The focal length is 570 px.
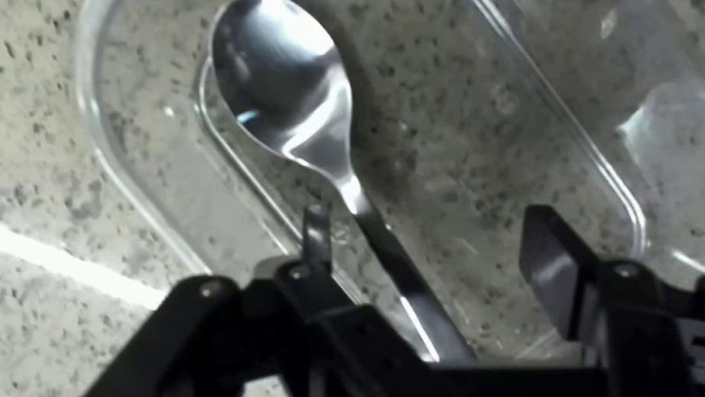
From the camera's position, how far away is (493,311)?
0.670 feet

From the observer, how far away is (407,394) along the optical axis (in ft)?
0.27

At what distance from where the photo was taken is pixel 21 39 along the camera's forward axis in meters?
0.18

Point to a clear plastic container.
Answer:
[88, 62]

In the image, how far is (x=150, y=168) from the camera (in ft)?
0.63

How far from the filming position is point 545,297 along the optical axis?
0.16 meters

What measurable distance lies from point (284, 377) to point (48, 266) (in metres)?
0.12

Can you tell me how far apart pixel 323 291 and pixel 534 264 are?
72 mm

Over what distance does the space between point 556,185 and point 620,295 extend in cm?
8.7

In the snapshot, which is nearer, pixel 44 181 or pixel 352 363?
pixel 352 363

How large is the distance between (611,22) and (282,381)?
0.514 feet

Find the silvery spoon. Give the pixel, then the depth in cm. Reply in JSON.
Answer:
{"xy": [286, 77], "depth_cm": 18.3}

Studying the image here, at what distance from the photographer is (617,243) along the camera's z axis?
0.20m

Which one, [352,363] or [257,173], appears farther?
[257,173]

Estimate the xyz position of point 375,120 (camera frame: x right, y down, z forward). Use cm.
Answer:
(0.8, -2.6, 19.2)

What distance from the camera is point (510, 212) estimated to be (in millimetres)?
199

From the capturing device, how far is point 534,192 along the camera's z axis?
198 mm

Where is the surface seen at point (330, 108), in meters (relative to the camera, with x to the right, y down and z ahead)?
(-0.007, -0.030, 0.185)
